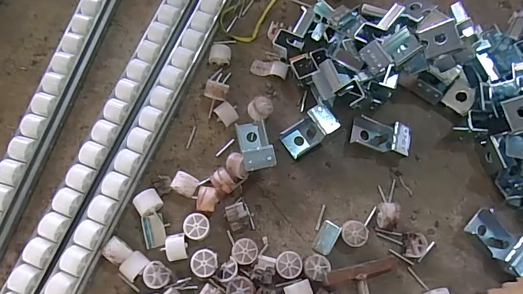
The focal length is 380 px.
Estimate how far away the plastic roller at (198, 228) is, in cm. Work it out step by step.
Edge pixels: (196, 212), (196, 240)
True span ≈ 3.9 cm
Apparent span = 240 - 212 = 28 px
Depth = focal length × true span / apparent span = 380 × 3.9 / 28 = 52.9 cm
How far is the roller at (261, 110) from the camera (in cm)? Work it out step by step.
Edge pixels: (247, 108), (273, 108)
True span ≈ 4.1 cm
Apparent span = 273 - 247 = 26 px
Depth = focal length × true span / apparent span = 380 × 4.1 / 26 = 59.9 cm
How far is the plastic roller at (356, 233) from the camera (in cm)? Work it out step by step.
Edge pixels: (341, 233), (369, 233)
True span ≈ 3.8 cm
Apparent span = 369 - 341 = 28 px
Depth = focal length × true span / apparent span = 380 × 3.8 / 28 = 51.6 cm
